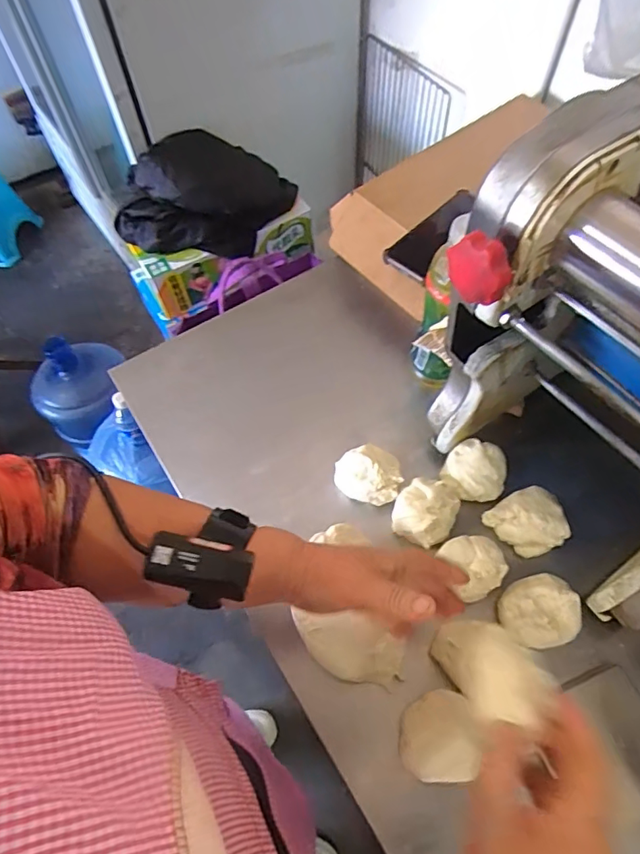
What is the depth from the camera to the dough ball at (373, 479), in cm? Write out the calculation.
Edge pixels: (333, 478), (404, 478)
True span across the view ≈ 8.0 cm
Span in pixels = 404 - 333 = 71 px
Focal length ≈ 510 px
Distance = focal length × true span / span in pixels = 510 × 8.0 / 71 = 57.5 cm
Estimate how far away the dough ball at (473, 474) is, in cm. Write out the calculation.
Edge pixels: (440, 472), (507, 472)
True span across the view ≈ 7.6 cm
Span in pixels = 507 - 440 = 67 px
Distance = focal length × true span / span in pixels = 510 × 7.6 / 67 = 57.9 cm
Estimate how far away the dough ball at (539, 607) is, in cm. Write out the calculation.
Edge pixels: (496, 611), (582, 611)
True span across the view ≈ 8.4 cm
Span in pixels = 582 - 496 = 86 px
Distance = focal length × true span / span in pixels = 510 × 8.4 / 86 = 49.8 cm
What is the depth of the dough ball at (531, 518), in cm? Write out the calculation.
Edge pixels: (498, 538), (556, 498)
True span across the view ≈ 7.5 cm
Span in pixels = √((556 - 498)² + (538 - 498)²) = 70 px
Distance = focal length × true span / span in pixels = 510 × 7.5 / 70 = 54.6 cm
